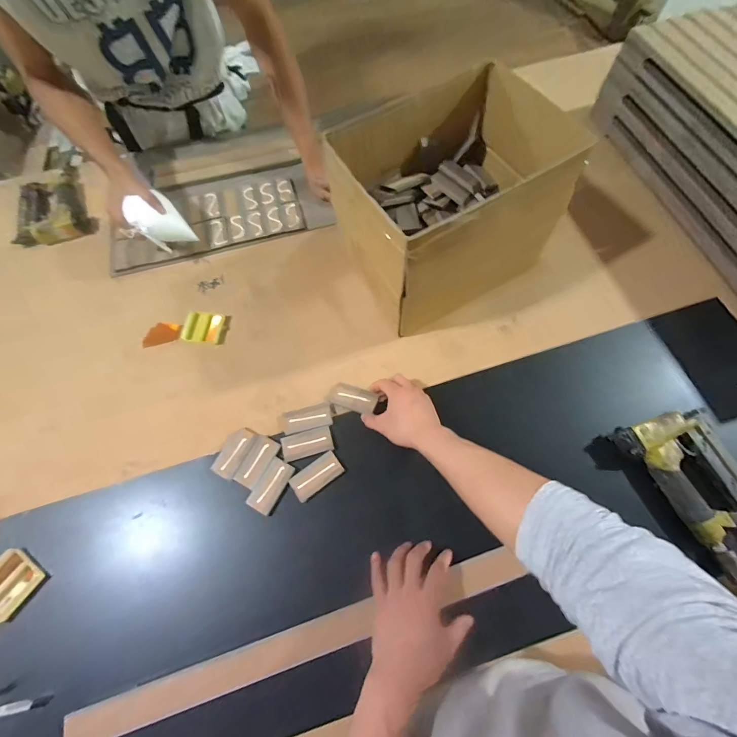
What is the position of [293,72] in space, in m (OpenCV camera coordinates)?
(-0.148, -0.588, 0.703)

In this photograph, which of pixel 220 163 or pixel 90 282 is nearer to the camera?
pixel 90 282

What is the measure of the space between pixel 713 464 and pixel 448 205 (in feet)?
1.902

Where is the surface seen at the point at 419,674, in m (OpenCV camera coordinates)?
(0.055, 0.333, 0.385)

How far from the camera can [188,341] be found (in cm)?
65.7

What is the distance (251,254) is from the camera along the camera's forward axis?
0.735m

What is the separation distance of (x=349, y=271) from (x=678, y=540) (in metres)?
0.659

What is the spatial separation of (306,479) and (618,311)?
599 mm

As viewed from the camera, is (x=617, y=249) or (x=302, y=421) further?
(x=617, y=249)

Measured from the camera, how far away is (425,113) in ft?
1.890

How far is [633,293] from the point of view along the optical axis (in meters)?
0.822

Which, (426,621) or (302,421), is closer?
(426,621)

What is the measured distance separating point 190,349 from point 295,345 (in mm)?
191

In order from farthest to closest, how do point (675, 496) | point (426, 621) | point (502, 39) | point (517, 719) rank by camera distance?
point (502, 39) → point (675, 496) → point (426, 621) → point (517, 719)

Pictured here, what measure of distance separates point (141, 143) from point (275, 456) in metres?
0.849

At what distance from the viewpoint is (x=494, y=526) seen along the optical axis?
1.261 feet

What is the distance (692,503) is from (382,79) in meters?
2.271

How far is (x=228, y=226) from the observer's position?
75.5 centimetres

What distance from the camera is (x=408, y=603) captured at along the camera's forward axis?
0.426m

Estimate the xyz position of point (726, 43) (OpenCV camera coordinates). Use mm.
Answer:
(670, -608, 664)

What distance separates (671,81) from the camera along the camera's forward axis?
2.162ft

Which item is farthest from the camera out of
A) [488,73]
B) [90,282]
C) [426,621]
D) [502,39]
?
[502,39]

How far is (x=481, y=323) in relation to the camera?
65.2 cm
